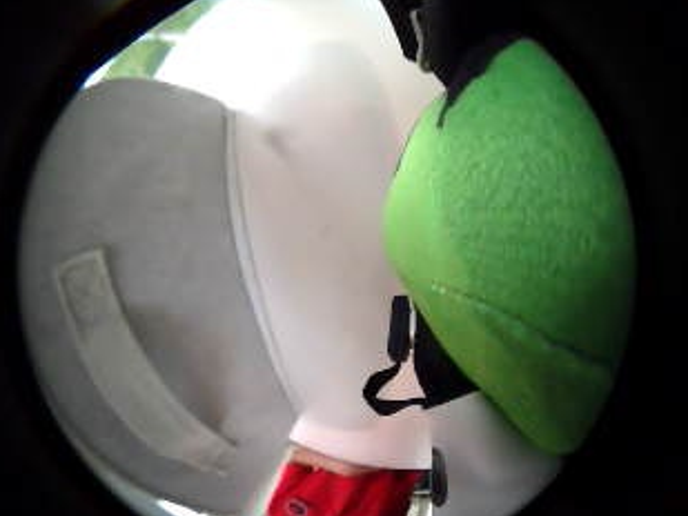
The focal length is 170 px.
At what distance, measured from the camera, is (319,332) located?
0.423 ft

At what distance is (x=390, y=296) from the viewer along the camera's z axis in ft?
0.34

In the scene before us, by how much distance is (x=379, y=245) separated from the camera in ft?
0.32

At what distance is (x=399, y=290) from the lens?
0.10 metres
